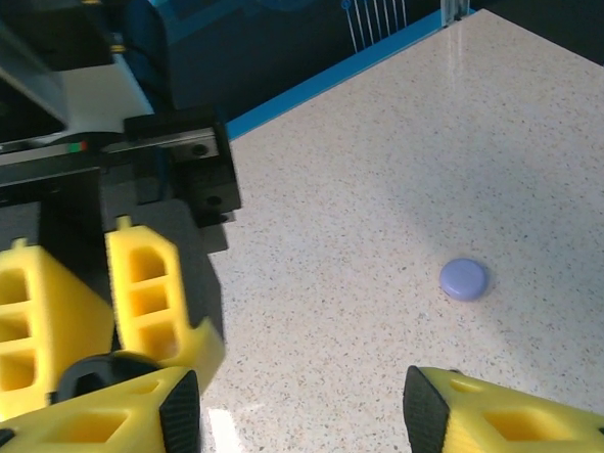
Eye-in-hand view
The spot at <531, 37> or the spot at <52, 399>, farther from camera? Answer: The spot at <531, 37>.
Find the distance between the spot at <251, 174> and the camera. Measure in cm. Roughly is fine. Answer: About 66 cm.
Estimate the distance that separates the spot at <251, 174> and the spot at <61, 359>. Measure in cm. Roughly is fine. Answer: About 56 cm.
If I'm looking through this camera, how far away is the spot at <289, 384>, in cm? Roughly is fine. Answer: About 44 cm.
